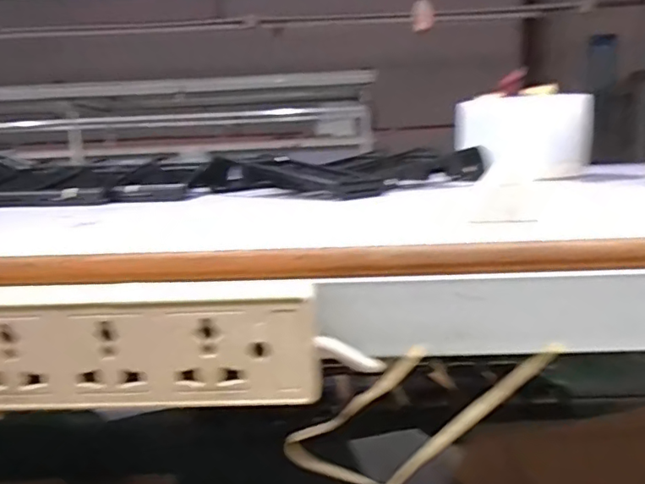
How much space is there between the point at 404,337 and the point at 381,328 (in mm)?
13

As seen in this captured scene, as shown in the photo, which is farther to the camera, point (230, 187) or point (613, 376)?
point (613, 376)

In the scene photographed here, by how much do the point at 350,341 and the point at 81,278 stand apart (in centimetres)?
13.4

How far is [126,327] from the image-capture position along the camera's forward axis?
24.2 cm

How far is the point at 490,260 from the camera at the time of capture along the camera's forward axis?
275mm

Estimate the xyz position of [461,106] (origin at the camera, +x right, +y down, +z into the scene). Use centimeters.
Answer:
(19.7, -19.2, 79.6)

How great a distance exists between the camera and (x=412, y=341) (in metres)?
0.28

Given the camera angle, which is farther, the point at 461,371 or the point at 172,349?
the point at 461,371

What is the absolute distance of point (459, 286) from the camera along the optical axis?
276 mm

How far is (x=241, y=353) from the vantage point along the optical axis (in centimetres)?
24.4

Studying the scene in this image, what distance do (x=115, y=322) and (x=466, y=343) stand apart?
0.549 feet

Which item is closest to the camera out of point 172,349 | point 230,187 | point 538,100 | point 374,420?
point 172,349

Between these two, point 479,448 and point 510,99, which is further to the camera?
point 479,448

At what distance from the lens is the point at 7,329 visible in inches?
9.45

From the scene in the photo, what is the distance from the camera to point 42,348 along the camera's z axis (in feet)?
0.80

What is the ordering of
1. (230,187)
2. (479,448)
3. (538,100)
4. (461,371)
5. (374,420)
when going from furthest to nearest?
(461,371) → (374,420) → (479,448) → (538,100) → (230,187)

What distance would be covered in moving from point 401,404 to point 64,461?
0.68 metres

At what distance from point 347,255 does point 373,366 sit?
5.8 centimetres

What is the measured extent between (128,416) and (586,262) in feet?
3.35

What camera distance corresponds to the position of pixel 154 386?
0.810 feet

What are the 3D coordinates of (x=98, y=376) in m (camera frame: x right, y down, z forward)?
(-0.101, 0.060, 0.246)

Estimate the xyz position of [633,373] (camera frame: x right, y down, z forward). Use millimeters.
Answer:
(695, 294, 1275)

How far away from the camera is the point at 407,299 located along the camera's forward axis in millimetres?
272
